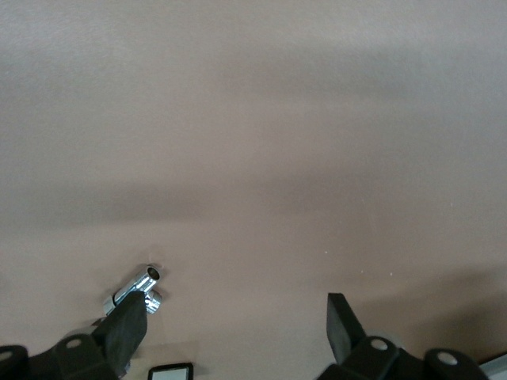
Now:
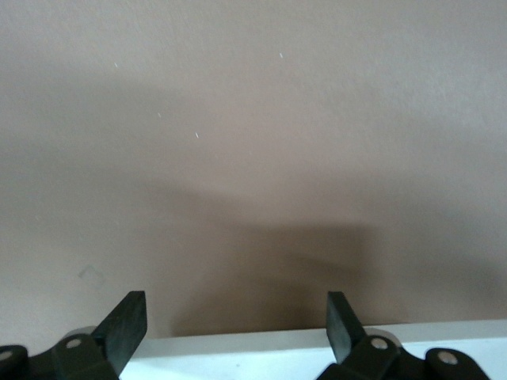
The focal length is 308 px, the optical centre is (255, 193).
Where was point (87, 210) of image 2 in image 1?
[312, 345]
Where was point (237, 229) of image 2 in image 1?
[424, 318]
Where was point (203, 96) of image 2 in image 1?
[395, 249]
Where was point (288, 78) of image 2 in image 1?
[457, 216]
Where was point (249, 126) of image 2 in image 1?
[430, 255]
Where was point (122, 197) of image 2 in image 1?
hidden
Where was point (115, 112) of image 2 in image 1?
[329, 280]
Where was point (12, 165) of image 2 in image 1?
[253, 337]
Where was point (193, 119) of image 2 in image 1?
[388, 265]
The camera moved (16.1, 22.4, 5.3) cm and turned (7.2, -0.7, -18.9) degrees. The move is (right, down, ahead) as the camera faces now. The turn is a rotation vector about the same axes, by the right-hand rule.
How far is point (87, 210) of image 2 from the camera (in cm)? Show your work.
Same point in image 1: (312, 345)
Lens distortion: small
With the camera's turn undone = (312, 345) rotated by (-7.2, 0.7, 18.9) degrees = (257, 408)
Parallax in y = 408 - 210 = 198 px
Pixels from centre = 408 - 193 = 215 px
Depth = (focal length × move down - pixels from centre × move ahead) / parallax = (308 × 22.4 - 215 × 5.3) / 198 = (6899.2 - 1139.5) / 198 = 5759.7 / 198 = 29.1 cm
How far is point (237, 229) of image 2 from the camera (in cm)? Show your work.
Same point in image 1: (424, 318)
Lens distortion: small
With the camera's turn undone = (424, 318) rotated by (-7.2, 0.7, 18.9) degrees = (381, 420)
Parallax in y = 420 - 229 = 191 px
Pixels from centre = 420 - 193 = 227 px
Depth = (focal length × move down - pixels from centre × move ahead) / parallax = (308 × 22.4 - 227 × 5.3) / 191 = (6899.2 - 1203.1) / 191 = 5696.1 / 191 = 29.8 cm
